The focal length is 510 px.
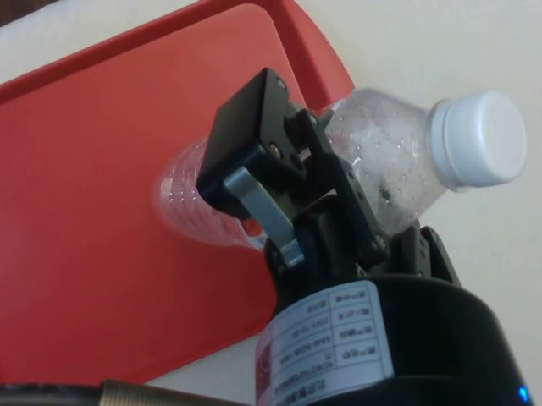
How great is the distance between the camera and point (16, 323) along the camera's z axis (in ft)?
1.386

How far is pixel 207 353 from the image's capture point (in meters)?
0.426

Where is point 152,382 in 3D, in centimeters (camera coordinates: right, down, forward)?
(-10.1, 14.3, 43.4)

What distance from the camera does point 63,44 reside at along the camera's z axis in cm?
40.9

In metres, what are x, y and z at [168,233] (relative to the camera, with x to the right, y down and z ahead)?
(-0.085, 0.017, 0.423)

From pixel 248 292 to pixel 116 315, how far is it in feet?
0.361

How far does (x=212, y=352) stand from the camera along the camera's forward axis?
0.425 metres

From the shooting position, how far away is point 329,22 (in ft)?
1.373

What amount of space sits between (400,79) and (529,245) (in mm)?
180

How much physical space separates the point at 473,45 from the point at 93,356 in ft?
1.324

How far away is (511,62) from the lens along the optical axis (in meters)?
0.427

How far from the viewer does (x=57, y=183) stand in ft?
1.361

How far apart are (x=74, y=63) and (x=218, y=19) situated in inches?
4.60

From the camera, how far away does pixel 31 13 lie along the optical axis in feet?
1.337

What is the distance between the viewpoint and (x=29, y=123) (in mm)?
409

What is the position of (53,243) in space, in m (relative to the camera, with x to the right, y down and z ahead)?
(-0.176, 0.025, 0.419)

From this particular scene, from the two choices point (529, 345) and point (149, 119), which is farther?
point (529, 345)

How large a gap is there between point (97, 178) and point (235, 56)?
14.7 cm

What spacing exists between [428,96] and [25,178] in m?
0.332
